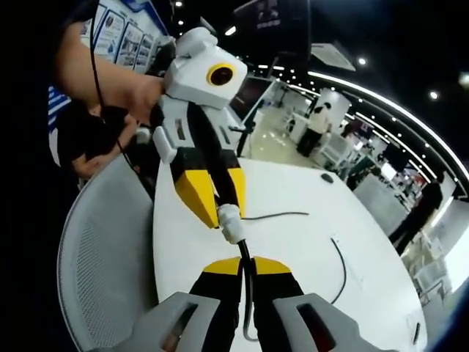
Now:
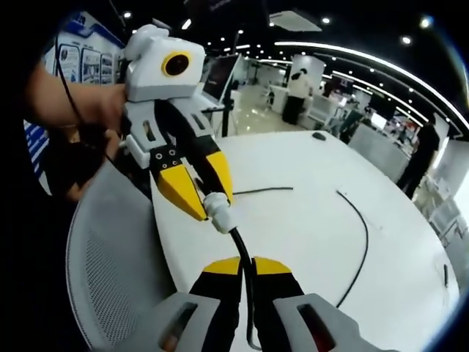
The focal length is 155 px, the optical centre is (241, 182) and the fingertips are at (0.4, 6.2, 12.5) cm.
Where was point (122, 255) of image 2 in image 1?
[114, 250]
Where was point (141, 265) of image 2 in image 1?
[131, 266]
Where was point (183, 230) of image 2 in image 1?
[177, 240]
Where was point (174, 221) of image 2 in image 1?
[171, 228]
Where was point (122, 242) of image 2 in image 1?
[117, 236]
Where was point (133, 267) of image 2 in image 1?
[122, 264]
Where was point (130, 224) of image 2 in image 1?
[128, 220]
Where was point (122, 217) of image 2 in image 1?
[123, 211]
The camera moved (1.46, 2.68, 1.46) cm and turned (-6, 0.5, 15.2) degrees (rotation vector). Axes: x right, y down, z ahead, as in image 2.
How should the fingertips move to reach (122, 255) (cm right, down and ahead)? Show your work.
Same point in image 1: (114, 250)
Lens distortion: too large to triangulate
Estimated depth ≈ 18.8 cm
Right of the camera ≈ -21.0 cm
Down from the camera ≈ 12.8 cm
From the fingertips = (right, down, depth) - fingertips = (-21.0, 12.8, 18.8) - (0.4, 6.2, 12.5) = (-21.4, 6.6, 6.3) cm
Between the fingers? no
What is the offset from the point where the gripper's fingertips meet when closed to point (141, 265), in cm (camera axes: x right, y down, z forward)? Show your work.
Same point in image 1: (131, 266)
Lens distortion: too large to triangulate
Estimated depth ≈ 21.6 cm
Right of the camera ≈ -19.1 cm
Down from the camera ≈ 15.8 cm
From the fingertips = (right, down, depth) - fingertips = (-19.1, 15.8, 21.6) - (0.4, 6.2, 12.5) = (-19.5, 9.6, 9.1) cm
Between the fingers? no
